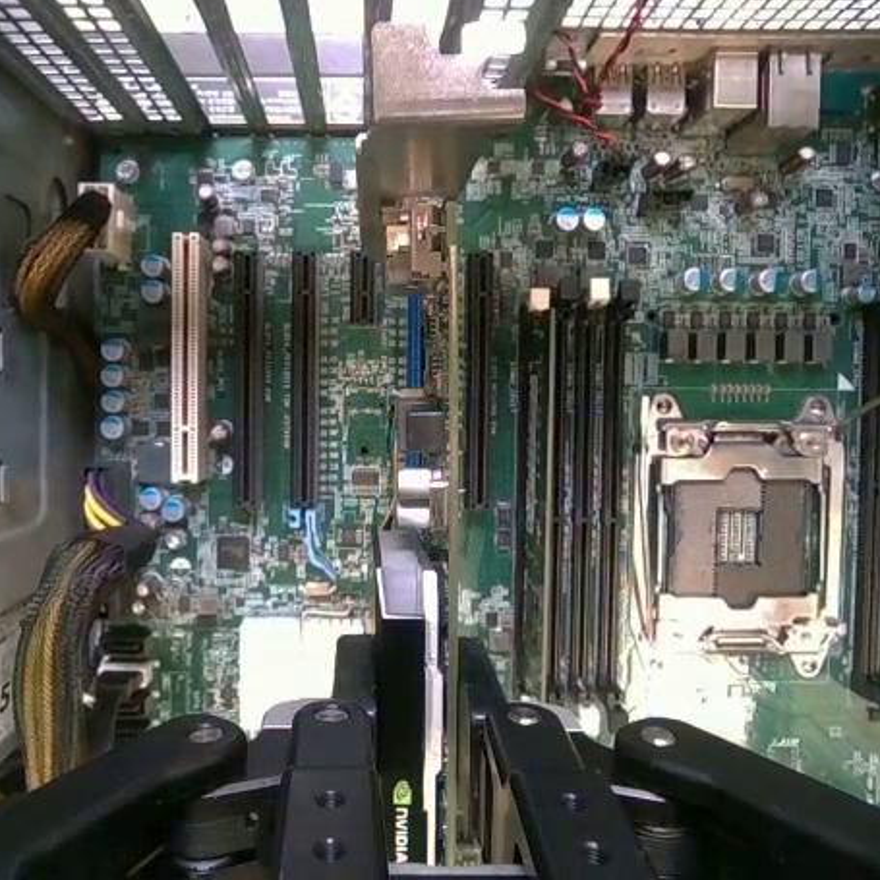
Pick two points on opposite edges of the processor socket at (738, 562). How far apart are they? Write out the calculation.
True span ≈ 8.3 cm
Edges: (737, 653), (741, 423)
Span in pixels = √((741 - 737)² + (653 - 423)²) = 230 px
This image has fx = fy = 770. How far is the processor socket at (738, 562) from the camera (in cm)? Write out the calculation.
Distance from the camera = focal length × true span / span in pixels = 770 × 8.3 / 230 = 27.8 cm
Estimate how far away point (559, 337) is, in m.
0.266
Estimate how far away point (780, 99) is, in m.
0.240
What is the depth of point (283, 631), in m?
0.274
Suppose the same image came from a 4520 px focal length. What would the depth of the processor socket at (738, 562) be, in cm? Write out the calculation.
Distance from the camera = focal length × true span / span in pixels = 4520 × 8.3 / 230 = 163.1 cm
